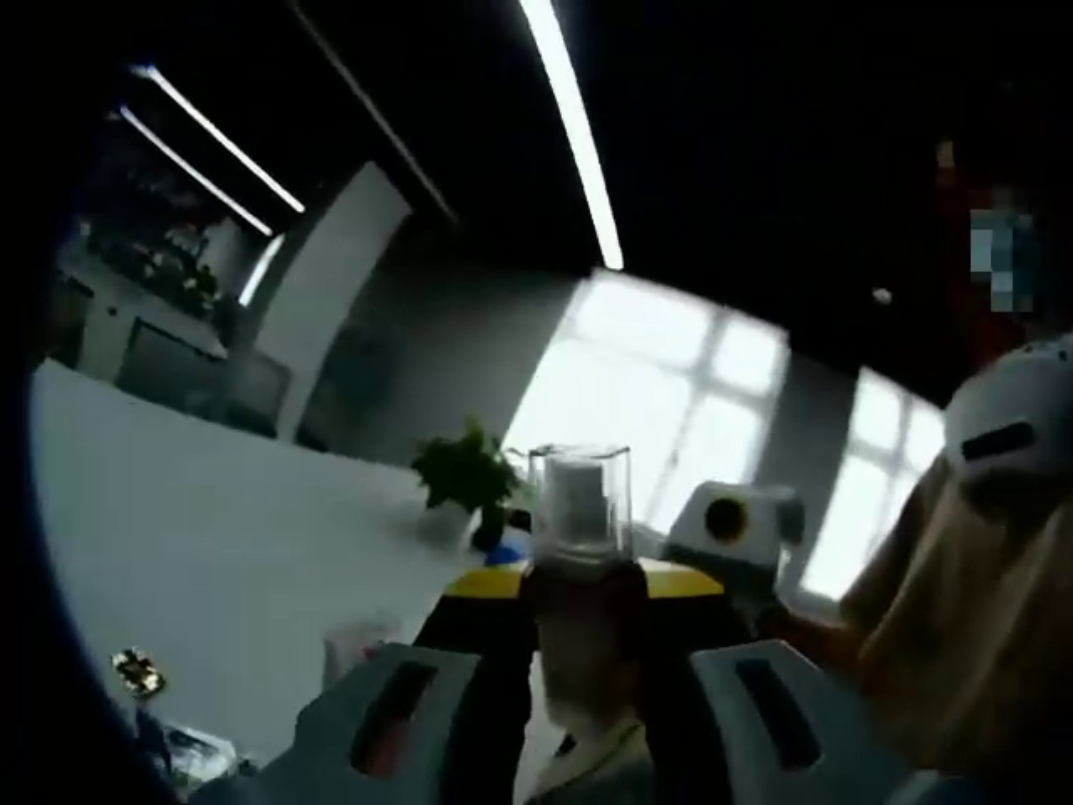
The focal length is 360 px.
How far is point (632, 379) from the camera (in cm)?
250.1
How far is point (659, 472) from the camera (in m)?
2.33
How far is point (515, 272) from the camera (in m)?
2.86
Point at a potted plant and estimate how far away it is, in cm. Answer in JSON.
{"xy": [463, 470], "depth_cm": 103.9}
